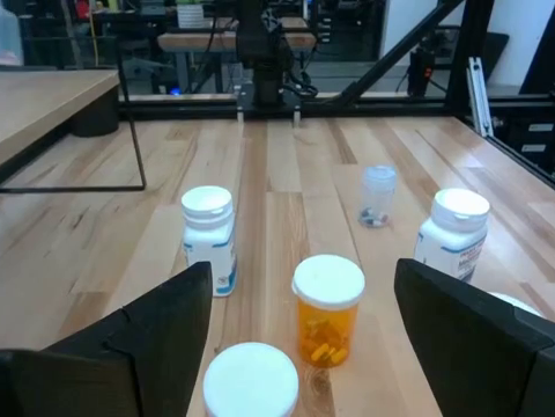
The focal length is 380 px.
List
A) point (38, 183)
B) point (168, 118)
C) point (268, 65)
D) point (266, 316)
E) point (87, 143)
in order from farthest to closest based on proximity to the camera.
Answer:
point (168, 118)
point (268, 65)
point (87, 143)
point (38, 183)
point (266, 316)

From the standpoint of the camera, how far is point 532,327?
0.065 m

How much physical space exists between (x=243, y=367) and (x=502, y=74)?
4102mm

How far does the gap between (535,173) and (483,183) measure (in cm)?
9.1

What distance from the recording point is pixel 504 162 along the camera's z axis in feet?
1.781

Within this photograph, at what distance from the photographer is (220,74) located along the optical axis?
8.318 feet

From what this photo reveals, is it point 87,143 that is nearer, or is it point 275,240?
point 275,240

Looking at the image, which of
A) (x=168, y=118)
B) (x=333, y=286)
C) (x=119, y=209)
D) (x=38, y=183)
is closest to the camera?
(x=333, y=286)

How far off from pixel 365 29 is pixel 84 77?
126.85 inches

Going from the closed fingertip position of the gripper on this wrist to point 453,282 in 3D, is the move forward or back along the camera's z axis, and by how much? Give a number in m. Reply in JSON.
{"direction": "back", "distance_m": 0.021}

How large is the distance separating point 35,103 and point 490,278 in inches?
16.17

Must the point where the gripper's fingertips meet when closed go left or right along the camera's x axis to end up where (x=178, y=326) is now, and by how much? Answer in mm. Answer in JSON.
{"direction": "left", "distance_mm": 28}

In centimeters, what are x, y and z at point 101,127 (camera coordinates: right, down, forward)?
(-30.5, -13.9, 63.9)

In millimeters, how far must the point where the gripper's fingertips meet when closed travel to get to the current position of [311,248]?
263

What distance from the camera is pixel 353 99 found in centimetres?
72.5

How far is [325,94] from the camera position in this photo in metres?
0.751

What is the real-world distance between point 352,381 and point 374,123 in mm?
540

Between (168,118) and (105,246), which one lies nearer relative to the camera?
(105,246)

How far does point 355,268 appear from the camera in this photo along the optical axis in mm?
242

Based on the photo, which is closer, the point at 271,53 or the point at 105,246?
the point at 105,246

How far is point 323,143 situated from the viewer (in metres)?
0.610

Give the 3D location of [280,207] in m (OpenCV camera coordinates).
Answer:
(0.003, -0.001, 0.438)

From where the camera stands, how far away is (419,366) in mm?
255

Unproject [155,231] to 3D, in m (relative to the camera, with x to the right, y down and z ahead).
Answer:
(-0.131, 0.024, 0.397)

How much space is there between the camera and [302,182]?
1.618 feet

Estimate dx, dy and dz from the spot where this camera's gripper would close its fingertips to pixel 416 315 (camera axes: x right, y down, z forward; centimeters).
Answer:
(2.7, 0.6, -1.7)

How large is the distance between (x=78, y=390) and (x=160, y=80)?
293.4 cm
